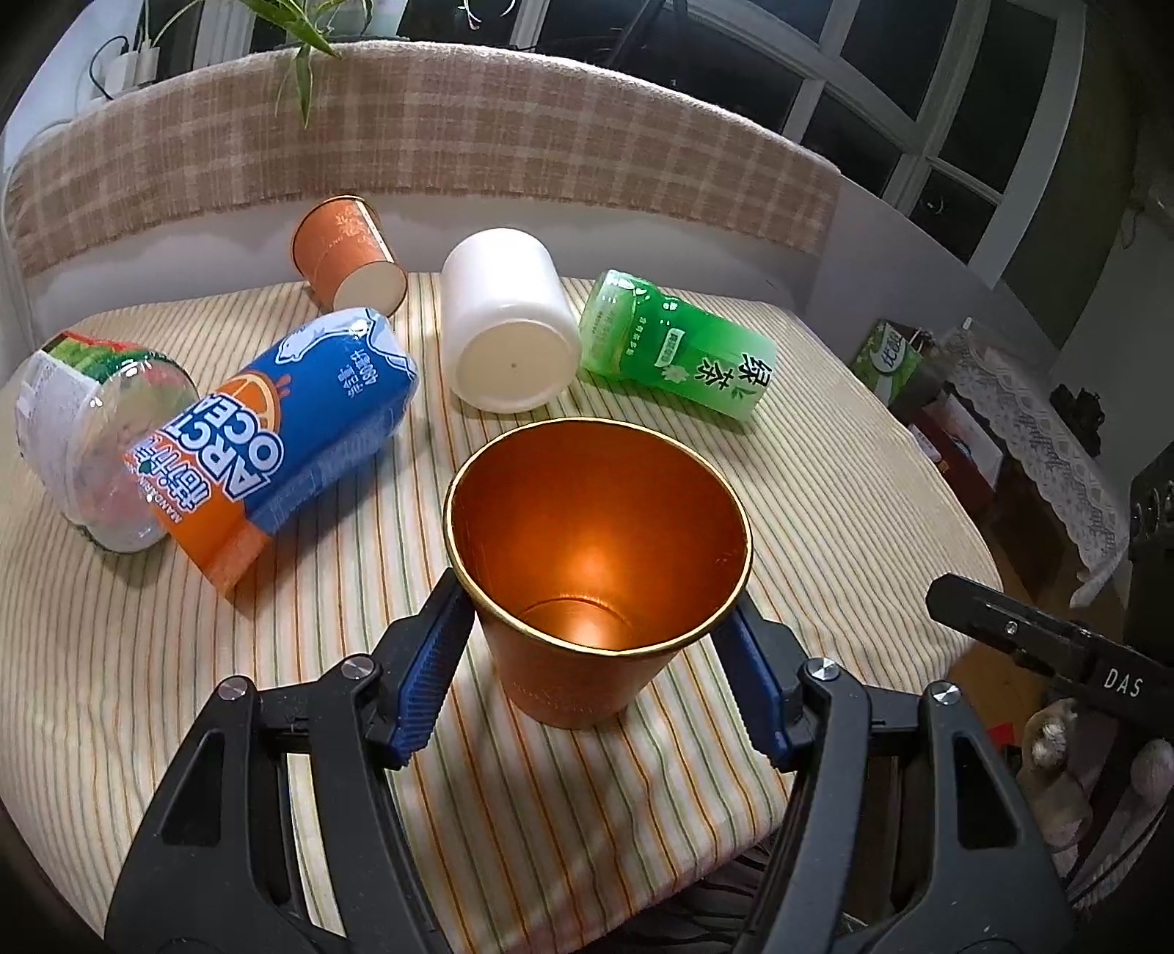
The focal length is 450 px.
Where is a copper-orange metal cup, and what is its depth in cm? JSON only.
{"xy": [340, 253], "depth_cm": 22.2}
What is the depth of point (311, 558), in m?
0.15
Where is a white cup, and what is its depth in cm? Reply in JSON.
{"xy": [511, 349], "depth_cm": 20.3}
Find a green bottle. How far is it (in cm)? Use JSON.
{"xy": [646, 336], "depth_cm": 24.4}
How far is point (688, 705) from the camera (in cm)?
15.6
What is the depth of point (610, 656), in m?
0.08
